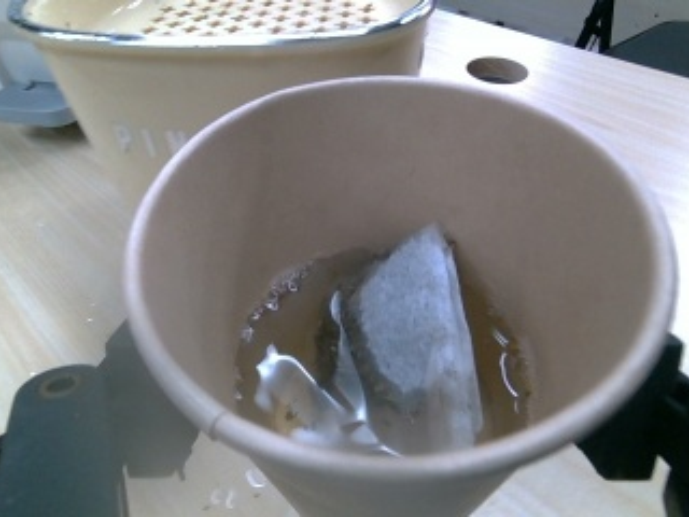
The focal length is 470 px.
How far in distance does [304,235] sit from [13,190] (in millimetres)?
264

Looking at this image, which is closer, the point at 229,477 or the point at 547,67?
the point at 229,477

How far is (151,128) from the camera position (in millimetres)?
147

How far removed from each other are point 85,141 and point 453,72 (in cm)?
29.2

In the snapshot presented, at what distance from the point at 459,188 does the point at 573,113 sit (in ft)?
0.95

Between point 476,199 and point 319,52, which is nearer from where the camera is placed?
point 476,199

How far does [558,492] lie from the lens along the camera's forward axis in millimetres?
168

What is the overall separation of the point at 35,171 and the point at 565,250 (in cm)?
33.0

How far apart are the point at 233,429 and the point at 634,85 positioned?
429 mm

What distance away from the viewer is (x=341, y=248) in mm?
129

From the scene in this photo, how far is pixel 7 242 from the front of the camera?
25.4 centimetres

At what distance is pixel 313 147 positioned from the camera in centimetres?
9.8

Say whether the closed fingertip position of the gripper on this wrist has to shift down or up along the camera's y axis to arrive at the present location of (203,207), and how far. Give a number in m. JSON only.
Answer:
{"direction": "up", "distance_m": 0.018}

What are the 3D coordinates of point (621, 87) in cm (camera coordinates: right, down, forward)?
(21.4, -13.2, 36.8)

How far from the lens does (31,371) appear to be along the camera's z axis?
0.653 feet

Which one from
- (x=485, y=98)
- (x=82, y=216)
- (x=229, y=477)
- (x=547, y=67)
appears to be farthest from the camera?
(x=547, y=67)

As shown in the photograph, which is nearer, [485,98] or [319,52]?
[485,98]

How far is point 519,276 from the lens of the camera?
0.331 feet

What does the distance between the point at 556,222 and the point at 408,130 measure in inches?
1.37

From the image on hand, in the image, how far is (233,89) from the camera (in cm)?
13.3

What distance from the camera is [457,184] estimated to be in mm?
105

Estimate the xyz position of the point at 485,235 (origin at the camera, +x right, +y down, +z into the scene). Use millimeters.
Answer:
(32, -5, 108)

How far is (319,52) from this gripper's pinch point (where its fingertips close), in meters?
0.07

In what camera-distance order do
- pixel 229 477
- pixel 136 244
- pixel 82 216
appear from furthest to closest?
pixel 82 216 → pixel 229 477 → pixel 136 244

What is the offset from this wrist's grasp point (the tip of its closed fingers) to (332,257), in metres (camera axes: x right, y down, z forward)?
(-0.008, -0.009, 0.016)

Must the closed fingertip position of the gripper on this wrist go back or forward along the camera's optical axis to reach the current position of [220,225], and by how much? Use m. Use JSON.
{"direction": "back", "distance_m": 0.023}

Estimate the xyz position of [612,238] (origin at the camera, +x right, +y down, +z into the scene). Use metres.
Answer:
(0.042, -0.003, 0.075)
